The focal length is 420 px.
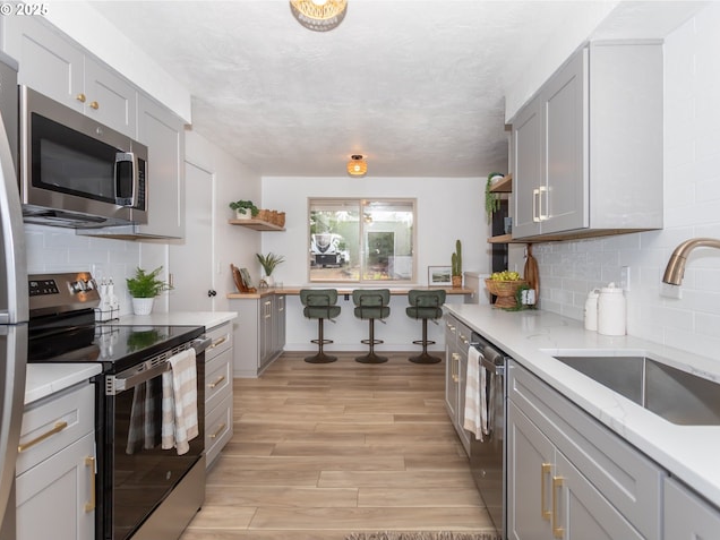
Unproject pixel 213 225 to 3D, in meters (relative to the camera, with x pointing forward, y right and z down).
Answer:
(4.23, -1.48, -0.45)

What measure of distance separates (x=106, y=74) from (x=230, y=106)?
122 centimetres

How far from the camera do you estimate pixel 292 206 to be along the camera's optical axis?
6016mm

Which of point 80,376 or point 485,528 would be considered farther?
point 485,528

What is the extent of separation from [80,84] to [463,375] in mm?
2518

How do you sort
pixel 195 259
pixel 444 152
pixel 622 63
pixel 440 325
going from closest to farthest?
pixel 622 63, pixel 195 259, pixel 444 152, pixel 440 325

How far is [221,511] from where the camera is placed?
2191mm

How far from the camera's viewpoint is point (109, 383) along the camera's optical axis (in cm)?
143

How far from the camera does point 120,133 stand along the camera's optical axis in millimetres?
2102

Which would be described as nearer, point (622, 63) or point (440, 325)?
point (622, 63)

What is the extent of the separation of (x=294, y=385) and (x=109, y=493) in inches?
118

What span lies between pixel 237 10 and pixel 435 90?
142 cm

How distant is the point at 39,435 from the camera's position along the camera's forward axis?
1158mm

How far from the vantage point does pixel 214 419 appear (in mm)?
2543

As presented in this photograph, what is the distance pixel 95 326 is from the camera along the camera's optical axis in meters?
2.21

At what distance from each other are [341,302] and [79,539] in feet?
15.1

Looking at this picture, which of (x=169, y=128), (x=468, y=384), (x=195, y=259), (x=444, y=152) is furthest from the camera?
(x=444, y=152)

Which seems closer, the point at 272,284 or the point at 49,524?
the point at 49,524

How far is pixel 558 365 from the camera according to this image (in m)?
1.42

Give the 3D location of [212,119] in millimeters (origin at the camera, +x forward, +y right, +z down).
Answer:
(3473, -1226, -1249)

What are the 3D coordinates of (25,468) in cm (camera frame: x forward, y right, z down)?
(112, -89, 53)

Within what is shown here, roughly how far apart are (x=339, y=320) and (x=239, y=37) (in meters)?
4.22

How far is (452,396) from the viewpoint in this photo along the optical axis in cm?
312
